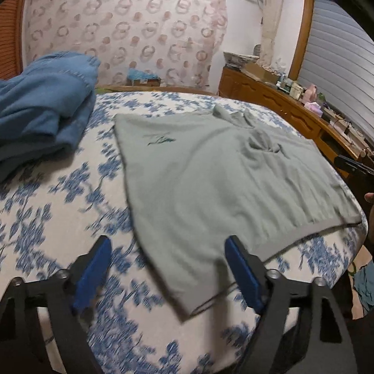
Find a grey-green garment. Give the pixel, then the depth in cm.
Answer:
[218,178], 19.8 cm

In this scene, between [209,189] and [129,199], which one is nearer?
[129,199]

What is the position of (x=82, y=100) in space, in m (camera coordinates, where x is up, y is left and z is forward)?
(0.112, 0.129, 0.178)

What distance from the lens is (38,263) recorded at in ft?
0.30

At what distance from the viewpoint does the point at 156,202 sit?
6.27 inches

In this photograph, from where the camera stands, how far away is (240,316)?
0.10m

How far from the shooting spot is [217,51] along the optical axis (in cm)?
175.6

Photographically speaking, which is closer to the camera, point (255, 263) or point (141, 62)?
point (255, 263)

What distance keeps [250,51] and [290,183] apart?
2.54 metres

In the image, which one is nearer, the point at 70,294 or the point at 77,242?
the point at 70,294

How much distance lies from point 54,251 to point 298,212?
25.9 centimetres

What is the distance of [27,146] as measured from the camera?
0.409 feet

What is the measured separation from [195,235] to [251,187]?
9.8cm

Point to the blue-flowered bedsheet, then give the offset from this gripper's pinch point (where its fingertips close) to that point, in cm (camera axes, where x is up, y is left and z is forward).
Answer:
(36, 230), offset (0.3, 11.3, -1.9)

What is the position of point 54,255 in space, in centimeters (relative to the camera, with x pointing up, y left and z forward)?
(-5.2, 10.1, 10.1)

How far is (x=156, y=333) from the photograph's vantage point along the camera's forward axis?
86mm

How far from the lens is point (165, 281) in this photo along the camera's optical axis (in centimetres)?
10.6

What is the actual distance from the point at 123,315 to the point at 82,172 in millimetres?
146

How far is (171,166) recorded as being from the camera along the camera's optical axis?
0.20 m
